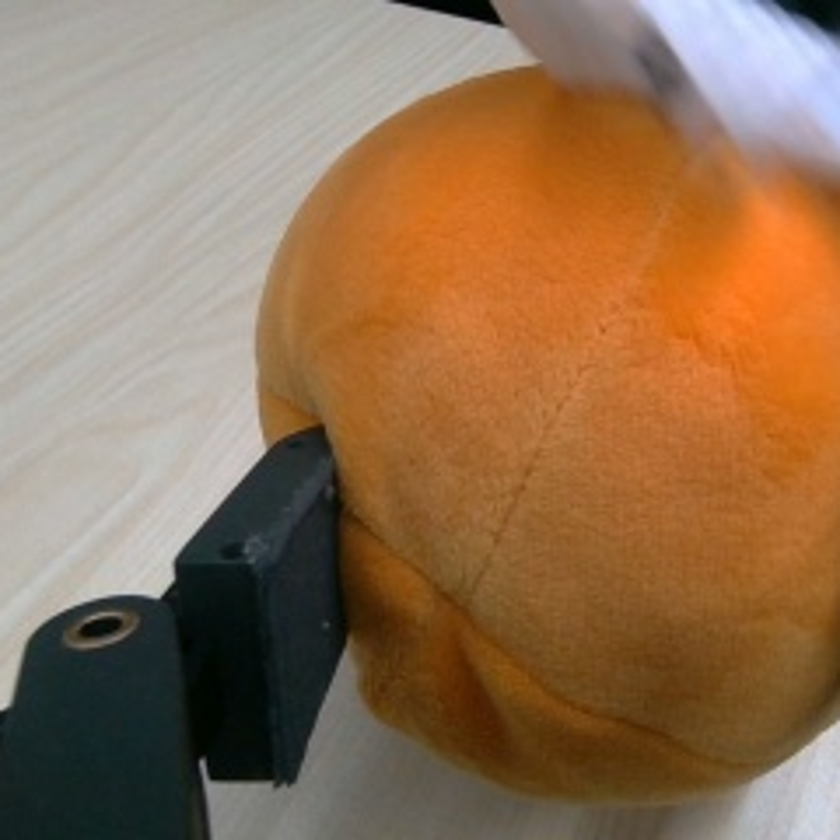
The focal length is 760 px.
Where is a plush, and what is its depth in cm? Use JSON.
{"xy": [596, 341], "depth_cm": 7.6}
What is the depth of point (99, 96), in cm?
34.3
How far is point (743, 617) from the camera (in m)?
0.08
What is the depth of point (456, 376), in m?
0.08
